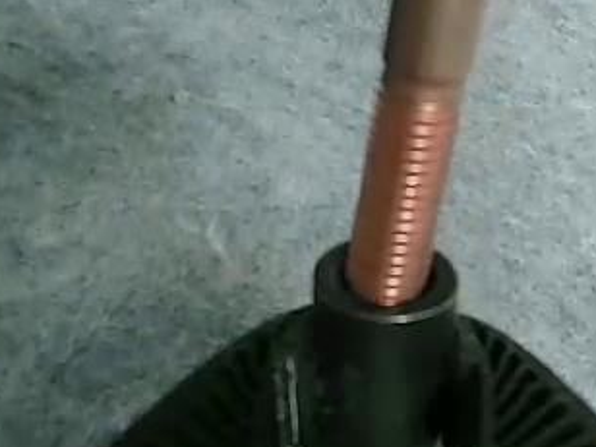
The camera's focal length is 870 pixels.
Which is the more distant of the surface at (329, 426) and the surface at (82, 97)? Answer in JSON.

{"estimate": "surface at (82, 97)"}

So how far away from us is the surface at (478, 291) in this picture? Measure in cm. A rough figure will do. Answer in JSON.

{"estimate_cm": 26}

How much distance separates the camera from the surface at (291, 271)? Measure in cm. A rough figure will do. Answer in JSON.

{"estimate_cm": 25}

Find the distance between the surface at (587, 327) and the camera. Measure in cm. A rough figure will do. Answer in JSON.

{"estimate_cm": 26}

